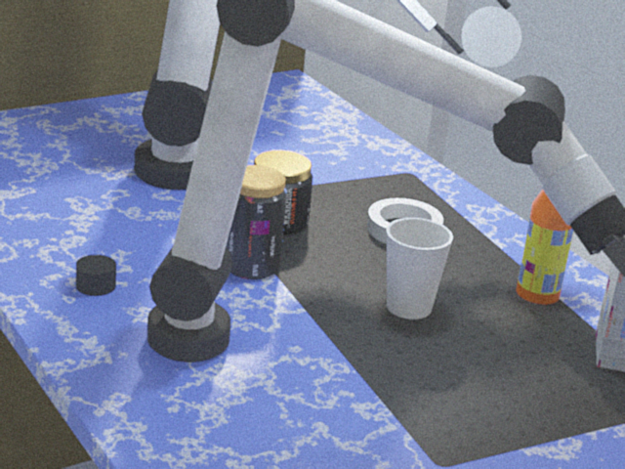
<question>Estimate the camera's range to the jar at 258,224.</question>
<answer>161 centimeters or so.</answer>
<question>Estimate the camera's range to the cup at 415,265.</question>
<answer>155 centimeters or so.</answer>
<question>Estimate the camera's range to pixel 181,33.</question>
<answer>178 centimeters or so.</answer>
<question>Estimate the camera's range to the coaster at 491,36.</question>
<answer>181 centimeters or so.</answer>
<question>Estimate the camera's range to the bottle at 544,253.</question>
<answer>163 centimeters or so.</answer>
<question>Estimate the camera's range to pixel 405,41.</question>
<answer>133 centimeters or so.</answer>
<question>farther from camera: pixel 282,34 or pixel 283,169?</question>
<answer>I think pixel 283,169.</answer>
